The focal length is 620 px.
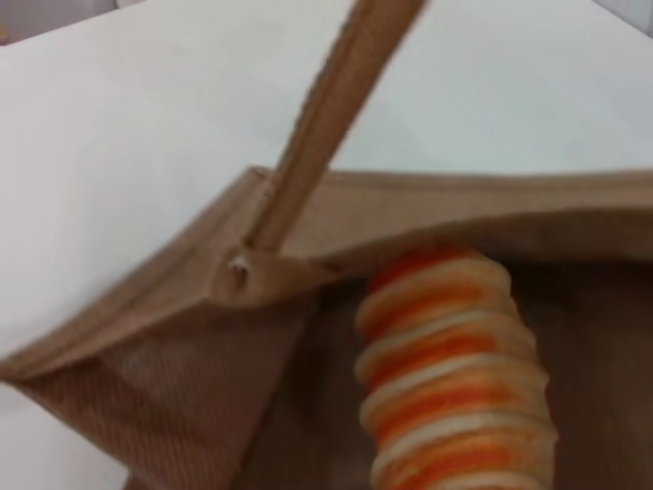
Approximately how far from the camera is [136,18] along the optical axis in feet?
2.187

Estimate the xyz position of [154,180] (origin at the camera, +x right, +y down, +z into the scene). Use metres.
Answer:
(-0.134, -0.050, 0.464)

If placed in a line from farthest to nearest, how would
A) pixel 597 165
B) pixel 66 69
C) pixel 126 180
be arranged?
pixel 66 69 → pixel 126 180 → pixel 597 165

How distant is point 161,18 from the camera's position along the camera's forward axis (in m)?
0.656

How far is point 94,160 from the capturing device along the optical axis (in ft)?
1.627

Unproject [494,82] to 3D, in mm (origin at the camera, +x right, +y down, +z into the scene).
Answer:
(123, -125, 474)

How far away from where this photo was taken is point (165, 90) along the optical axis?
0.552 m

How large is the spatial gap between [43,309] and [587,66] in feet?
1.371

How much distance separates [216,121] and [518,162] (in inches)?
9.50

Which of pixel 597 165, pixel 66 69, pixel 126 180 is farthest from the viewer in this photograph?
pixel 66 69

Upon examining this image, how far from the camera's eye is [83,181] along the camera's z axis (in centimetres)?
47.9

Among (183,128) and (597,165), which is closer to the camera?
(597,165)

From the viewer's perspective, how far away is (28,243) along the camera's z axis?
1.441 ft

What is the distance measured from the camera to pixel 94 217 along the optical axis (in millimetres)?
446

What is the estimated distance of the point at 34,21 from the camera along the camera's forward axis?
29.30 inches

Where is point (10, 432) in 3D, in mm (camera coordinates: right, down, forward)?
(-172, 99, 333)

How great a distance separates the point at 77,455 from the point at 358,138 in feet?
0.906

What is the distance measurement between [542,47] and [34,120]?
439 millimetres

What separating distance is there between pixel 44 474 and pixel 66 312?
10.6 cm

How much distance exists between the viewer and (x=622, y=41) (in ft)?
1.581

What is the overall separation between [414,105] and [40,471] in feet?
1.125

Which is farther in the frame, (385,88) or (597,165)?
(385,88)
